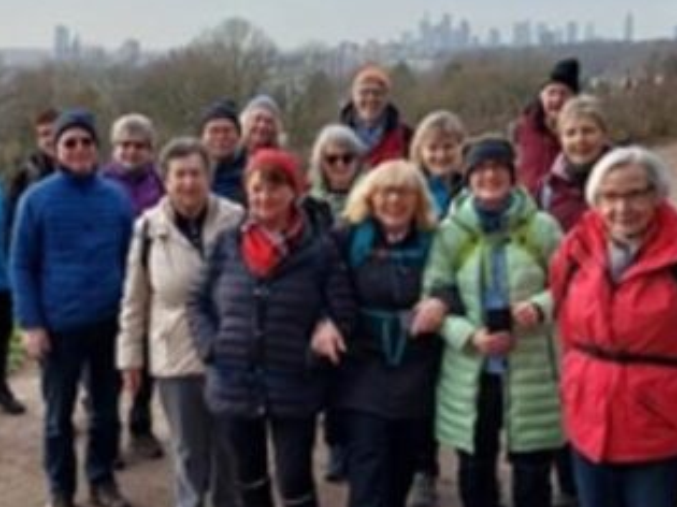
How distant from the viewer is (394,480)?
4536 millimetres

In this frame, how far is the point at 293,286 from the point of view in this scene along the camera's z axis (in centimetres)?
426

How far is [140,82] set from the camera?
35.2 m

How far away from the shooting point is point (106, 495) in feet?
17.5

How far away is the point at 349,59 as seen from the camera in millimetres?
39695

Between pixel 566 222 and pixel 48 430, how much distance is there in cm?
249

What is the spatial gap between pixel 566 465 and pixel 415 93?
2796 cm

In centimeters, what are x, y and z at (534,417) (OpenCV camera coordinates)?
(71, 59, 425)

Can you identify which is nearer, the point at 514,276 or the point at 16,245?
the point at 514,276

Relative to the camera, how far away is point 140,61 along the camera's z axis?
37.8 m

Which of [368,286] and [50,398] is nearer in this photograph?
[368,286]

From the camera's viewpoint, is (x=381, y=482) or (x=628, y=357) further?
(x=381, y=482)

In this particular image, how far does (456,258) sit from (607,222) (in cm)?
70

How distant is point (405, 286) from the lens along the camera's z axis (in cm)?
432

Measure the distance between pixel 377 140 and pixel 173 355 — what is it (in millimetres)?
1809

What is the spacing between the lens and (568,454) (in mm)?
5227

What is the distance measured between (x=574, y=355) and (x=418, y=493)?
65.1 inches

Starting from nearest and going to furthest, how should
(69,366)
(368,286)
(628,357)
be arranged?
(628,357) < (368,286) < (69,366)

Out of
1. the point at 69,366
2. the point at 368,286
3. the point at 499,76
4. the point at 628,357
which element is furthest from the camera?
the point at 499,76

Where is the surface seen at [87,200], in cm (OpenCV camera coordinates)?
(-115, -24, 516)

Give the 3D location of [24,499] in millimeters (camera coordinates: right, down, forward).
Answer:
(-1515, 1187, 5495)

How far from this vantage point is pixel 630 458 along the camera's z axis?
12.1ft

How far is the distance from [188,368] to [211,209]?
676mm
